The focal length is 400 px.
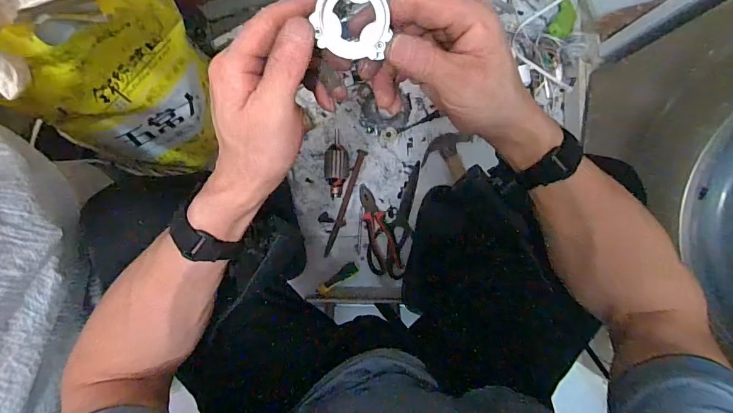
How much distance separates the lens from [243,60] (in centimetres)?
24.5

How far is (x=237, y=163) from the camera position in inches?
10.75

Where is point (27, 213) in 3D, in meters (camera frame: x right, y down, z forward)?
(-0.287, 0.006, 0.341)

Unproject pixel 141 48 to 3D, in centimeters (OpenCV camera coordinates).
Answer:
(-29.6, -20.7, 52.9)

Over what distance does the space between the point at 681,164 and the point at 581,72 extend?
0.37m

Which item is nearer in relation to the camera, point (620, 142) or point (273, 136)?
point (273, 136)

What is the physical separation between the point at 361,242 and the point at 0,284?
0.65m

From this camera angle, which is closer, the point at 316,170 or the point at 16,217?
the point at 16,217

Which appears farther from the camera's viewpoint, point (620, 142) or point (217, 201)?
point (620, 142)

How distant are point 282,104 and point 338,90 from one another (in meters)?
0.06

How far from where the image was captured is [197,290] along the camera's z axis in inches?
13.23

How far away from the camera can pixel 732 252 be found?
563mm

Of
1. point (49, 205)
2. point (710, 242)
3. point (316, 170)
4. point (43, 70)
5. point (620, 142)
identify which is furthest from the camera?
point (316, 170)

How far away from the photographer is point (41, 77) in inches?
18.04

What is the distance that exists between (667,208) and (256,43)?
0.63m

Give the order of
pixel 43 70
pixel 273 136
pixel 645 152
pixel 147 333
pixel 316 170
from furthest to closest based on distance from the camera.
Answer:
pixel 316 170 → pixel 645 152 → pixel 43 70 → pixel 147 333 → pixel 273 136

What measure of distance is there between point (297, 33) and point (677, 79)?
2.073 feet

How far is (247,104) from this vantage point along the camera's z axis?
9.71 inches

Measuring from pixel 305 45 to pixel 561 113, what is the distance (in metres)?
0.83

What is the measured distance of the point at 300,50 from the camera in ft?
0.81

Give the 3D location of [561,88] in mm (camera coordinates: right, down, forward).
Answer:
(436, -264, 900)

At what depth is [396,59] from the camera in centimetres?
25.9

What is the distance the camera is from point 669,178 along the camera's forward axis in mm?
594
